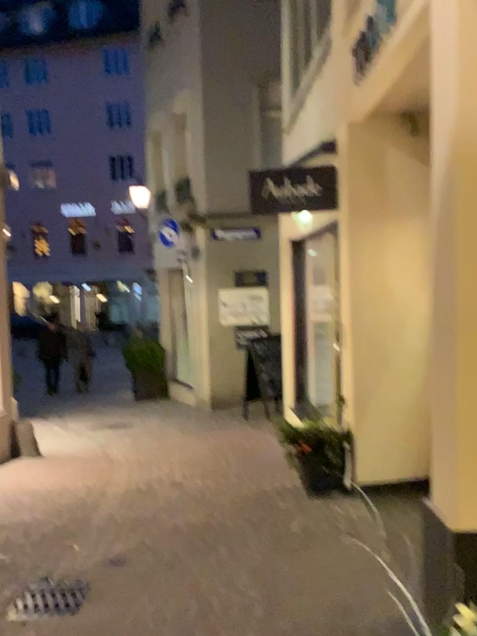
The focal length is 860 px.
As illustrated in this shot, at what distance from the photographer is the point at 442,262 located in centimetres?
357

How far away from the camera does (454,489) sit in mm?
3600

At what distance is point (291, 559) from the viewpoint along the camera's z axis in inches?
181

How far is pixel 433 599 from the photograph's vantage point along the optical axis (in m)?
3.45

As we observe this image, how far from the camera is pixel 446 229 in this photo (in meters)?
3.53

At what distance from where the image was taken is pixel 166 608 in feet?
13.2

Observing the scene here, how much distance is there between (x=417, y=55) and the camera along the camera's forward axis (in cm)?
374

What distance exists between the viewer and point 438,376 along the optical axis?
3685 millimetres
